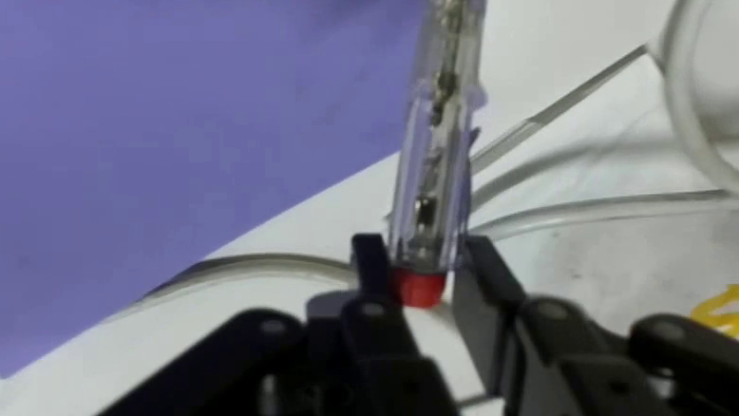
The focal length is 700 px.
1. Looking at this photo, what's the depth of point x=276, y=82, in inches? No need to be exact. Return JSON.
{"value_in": 11}
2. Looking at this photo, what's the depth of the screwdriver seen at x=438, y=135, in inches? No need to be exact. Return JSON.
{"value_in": 7}
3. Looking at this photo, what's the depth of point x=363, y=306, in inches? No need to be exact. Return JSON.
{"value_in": 5}
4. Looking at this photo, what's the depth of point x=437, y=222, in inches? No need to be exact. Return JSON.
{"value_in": 6}
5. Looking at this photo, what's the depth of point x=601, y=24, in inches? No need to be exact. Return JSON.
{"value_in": 11}
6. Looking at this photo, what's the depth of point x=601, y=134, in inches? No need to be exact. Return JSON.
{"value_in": 12}
